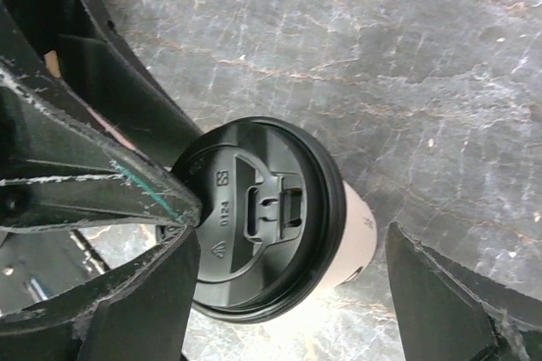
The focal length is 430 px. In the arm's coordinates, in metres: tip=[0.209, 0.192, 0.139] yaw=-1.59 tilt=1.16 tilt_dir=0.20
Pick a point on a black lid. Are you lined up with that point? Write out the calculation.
Black lid: pixel (259, 169)
Where the gripper would land if lowered straight down: (306, 239)
Offset right in the image ≈ -0.021 m
Offset up in the image ≈ 0.030 m
Image right, in the arm's axes = (cos(yaw), sin(yaw)) = (cos(-1.59), sin(-1.59)) = (-0.019, -1.000)
Image up, in the arm's axes = (-sin(yaw), cos(yaw)) = (1.000, -0.019)
Move = offset right × image right + offset up × image up = -0.021 × (-0.019, -1.000) + 0.030 × (1.000, -0.019) = (0.030, 0.020) m
New position = tip + move = (0.209, 0.192) + (0.030, 0.020) = (0.239, 0.212) m
Distance to move = √(0.030² + 0.020²) = 0.036 m
Lined up (within 0.02 m)? 0.036 ≥ 0.02, so no
